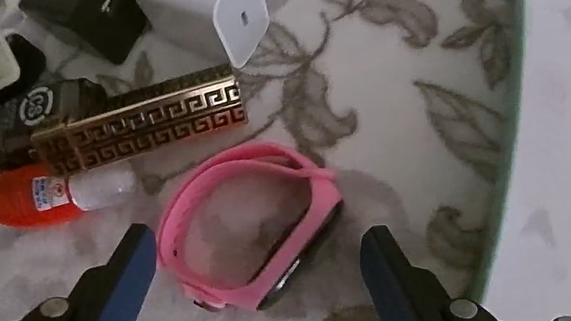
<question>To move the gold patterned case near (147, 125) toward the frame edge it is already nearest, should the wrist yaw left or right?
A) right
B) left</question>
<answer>A) right</answer>
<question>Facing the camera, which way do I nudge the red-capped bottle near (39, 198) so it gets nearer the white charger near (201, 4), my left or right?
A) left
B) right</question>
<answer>A) left</answer>
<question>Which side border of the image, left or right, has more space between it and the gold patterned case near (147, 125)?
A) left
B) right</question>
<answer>B) right</answer>
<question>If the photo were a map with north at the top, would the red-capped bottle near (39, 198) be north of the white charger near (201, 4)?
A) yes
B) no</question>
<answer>B) no</answer>
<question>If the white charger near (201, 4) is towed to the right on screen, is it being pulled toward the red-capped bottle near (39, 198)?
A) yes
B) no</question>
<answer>B) no</answer>
